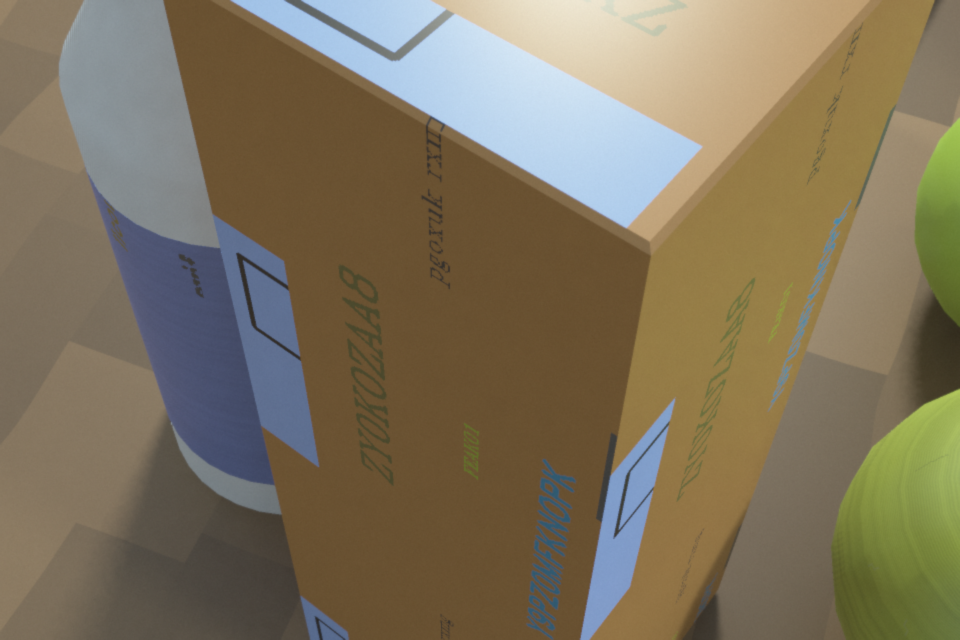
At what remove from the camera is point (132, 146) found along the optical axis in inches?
9.15

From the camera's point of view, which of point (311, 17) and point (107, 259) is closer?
point (311, 17)

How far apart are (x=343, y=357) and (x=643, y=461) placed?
0.05 m

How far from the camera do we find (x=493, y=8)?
5.81 inches

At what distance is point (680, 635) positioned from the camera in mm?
305

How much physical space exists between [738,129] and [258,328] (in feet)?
0.30

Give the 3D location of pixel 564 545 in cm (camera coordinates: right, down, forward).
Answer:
(1.2, 3.1, 18.5)

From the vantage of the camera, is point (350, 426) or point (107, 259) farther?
point (107, 259)

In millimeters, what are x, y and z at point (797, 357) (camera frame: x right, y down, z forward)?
(56, 7, 234)

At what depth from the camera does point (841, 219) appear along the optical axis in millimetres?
200

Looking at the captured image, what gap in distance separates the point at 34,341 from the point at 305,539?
13.7cm

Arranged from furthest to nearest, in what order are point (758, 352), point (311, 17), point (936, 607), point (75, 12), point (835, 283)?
point (75, 12)
point (835, 283)
point (936, 607)
point (758, 352)
point (311, 17)

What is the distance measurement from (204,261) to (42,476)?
0.12 m

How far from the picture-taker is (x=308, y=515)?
0.25 meters

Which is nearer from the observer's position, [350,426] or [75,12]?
[350,426]

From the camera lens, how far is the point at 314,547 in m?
0.26

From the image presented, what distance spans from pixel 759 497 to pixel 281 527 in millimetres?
119

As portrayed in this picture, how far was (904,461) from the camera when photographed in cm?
27.0

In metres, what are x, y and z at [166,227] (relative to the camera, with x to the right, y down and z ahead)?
(-0.058, -0.017, 0.244)

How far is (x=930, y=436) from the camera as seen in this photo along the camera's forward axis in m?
0.27

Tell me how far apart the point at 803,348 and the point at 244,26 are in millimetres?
125

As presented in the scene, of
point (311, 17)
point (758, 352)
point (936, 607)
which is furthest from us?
point (936, 607)

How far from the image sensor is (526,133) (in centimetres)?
13.6
